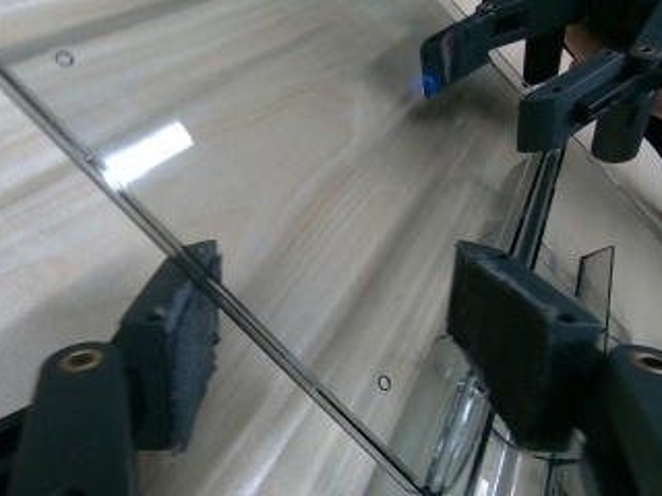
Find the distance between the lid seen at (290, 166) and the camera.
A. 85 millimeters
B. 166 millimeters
B.
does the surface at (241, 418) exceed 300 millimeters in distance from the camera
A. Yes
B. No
B.
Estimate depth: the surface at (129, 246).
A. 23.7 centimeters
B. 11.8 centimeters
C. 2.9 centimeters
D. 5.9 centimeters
B.
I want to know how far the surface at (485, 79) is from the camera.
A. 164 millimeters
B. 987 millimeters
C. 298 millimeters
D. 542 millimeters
C.
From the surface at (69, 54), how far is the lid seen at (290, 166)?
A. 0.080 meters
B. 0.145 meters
A.
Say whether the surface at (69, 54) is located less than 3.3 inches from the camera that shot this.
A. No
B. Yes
A.
